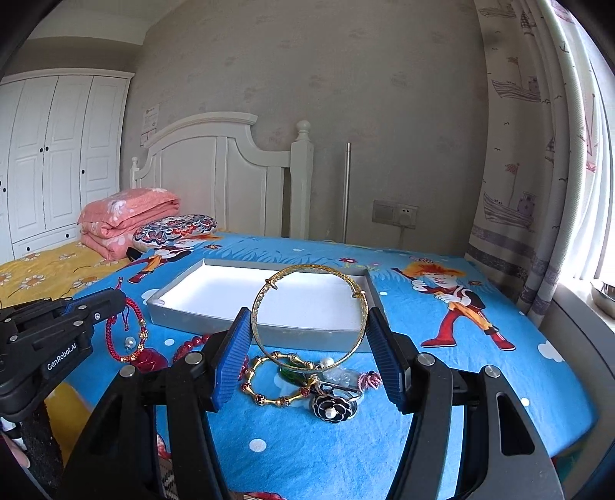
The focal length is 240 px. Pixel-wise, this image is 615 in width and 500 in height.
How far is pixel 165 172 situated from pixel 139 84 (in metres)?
1.222

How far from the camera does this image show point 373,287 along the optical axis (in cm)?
33.1

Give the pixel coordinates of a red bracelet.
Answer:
(125, 334)

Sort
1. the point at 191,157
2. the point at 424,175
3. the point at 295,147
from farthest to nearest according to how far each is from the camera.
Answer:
1. the point at 191,157
2. the point at 295,147
3. the point at 424,175

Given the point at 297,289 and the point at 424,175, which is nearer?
the point at 297,289

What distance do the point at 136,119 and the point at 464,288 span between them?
7.989ft

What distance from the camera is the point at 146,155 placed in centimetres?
142.9

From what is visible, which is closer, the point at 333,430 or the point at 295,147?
the point at 333,430

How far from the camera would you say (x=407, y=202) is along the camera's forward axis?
0.852 metres

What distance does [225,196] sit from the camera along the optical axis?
1.118 metres

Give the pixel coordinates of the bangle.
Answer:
[309,314]

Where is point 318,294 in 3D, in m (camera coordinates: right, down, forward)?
(0.014, 0.061, 0.363)

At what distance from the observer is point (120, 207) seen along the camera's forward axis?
0.881 metres

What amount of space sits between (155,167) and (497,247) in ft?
6.148

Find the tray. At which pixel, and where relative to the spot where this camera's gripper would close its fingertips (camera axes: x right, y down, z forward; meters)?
[233, 296], offset (-0.114, 0.026, 0.210)

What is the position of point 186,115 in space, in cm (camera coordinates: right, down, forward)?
(-77.7, -88.1, 117.5)

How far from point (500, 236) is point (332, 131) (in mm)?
740

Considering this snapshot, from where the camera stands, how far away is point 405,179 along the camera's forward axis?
83.1cm

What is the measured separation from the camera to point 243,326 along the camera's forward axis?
100 millimetres

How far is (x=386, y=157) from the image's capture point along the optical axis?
2.745ft
